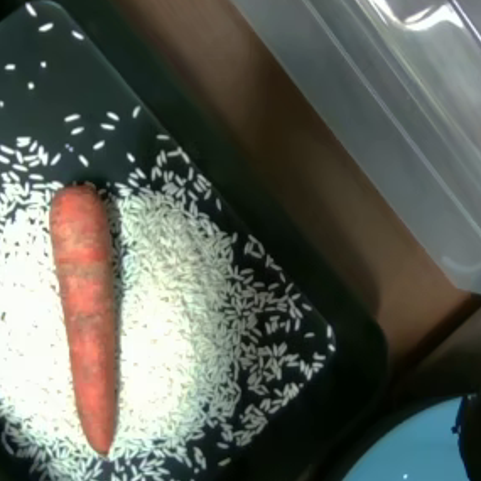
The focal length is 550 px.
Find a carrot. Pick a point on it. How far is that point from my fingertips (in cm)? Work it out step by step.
Where the fingertips would meet: pixel (199, 422), depth ~ 9.5 cm
Carrot: pixel (78, 216), depth ~ 25.3 cm
Forward = object depth - fingertip depth = 25.3 - 9.5 = 15.8 cm
Right of the fingertips ~ -5.7 cm
Down from the fingertips ~ -3.9 cm
Total distance = sqrt(forward**2 + right**2 + down**2) = sqrt(15.8**2 + (-5.7)**2 + (-3.9)**2) = 17.2 cm
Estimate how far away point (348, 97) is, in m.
0.266
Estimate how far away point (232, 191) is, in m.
0.290
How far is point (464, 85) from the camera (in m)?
0.330
